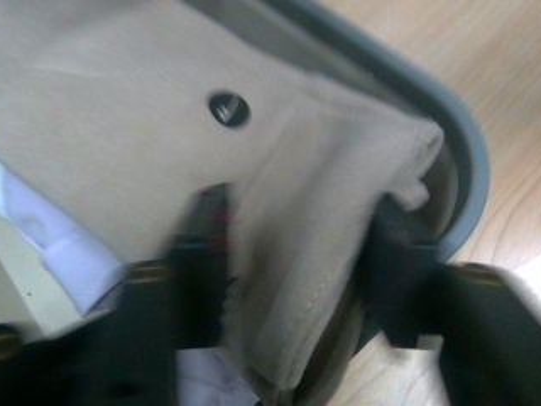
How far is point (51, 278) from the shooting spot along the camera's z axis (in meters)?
0.20

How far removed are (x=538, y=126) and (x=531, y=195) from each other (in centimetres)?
4.2

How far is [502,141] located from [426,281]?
167 mm

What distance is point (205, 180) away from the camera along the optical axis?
110 mm

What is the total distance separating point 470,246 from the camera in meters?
0.18

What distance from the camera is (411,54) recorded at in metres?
0.23

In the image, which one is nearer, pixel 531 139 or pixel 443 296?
pixel 443 296

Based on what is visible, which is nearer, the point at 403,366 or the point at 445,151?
the point at 445,151

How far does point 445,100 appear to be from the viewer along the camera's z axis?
0.341ft

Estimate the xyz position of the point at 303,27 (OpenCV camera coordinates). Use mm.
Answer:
(12, -64, 135)

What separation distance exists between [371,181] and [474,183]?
0.113 feet

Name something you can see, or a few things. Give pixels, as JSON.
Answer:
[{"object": "small dark logo", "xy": [229, 109]}, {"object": "beige glove", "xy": [112, 110]}]

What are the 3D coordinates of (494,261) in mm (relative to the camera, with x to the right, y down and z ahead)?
(108, 28, 180)

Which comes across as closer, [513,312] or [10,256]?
[513,312]

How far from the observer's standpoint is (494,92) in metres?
0.21

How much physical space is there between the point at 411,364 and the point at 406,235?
0.12m

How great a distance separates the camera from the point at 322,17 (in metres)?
0.13

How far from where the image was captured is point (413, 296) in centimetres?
7.5
